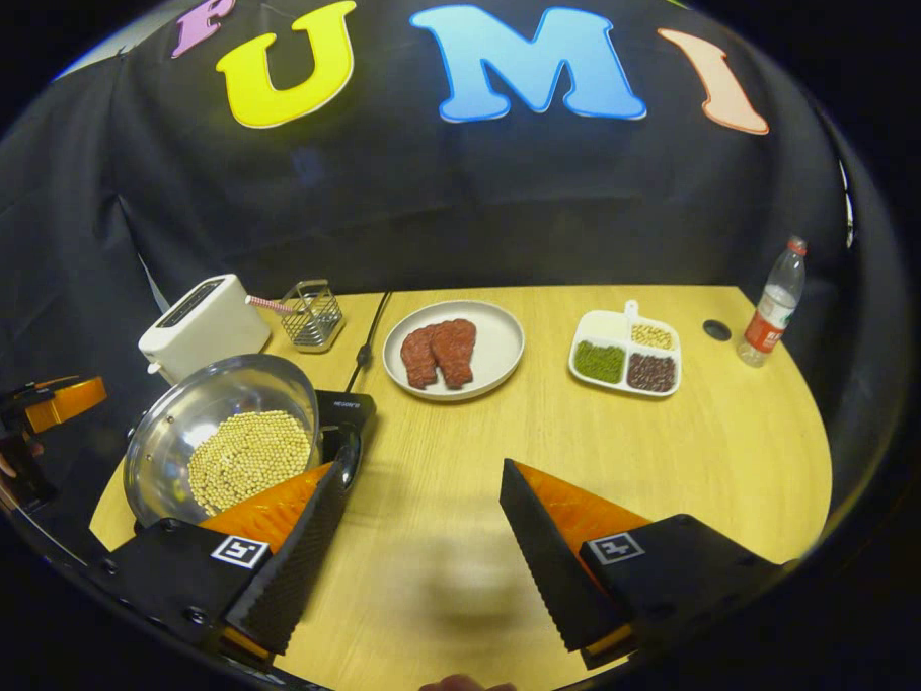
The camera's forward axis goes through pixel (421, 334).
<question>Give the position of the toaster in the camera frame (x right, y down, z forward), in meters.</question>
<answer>(-0.355, -0.008, 0.462)</answer>
